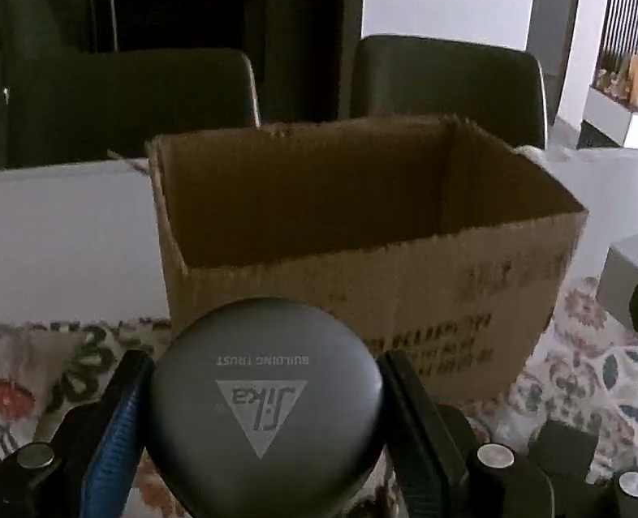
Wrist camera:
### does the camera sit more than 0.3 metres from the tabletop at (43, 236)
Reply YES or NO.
YES.

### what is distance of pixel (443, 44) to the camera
0.804 metres.

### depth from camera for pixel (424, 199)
0.388 metres.

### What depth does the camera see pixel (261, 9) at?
1.461 metres.

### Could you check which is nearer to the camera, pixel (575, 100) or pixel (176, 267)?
Pixel (176, 267).

